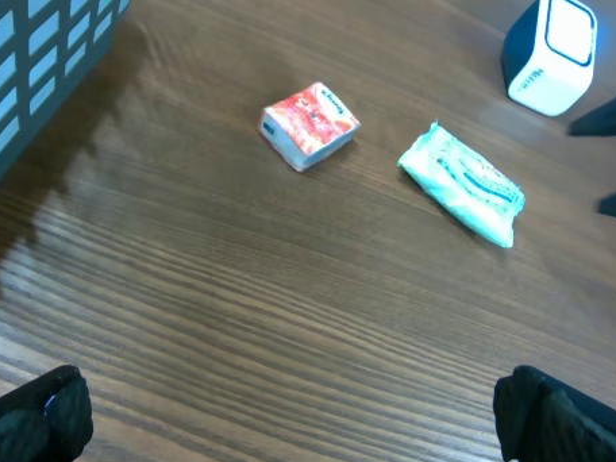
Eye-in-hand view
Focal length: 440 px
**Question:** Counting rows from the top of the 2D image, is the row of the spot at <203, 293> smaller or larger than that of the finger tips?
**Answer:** smaller

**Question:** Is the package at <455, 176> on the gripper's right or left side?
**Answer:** right

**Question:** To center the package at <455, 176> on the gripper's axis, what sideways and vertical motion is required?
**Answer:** right: 5.4 inches; down: 2.1 inches

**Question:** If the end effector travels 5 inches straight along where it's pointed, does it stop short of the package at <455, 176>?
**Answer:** yes

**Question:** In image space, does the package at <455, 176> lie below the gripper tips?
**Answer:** no

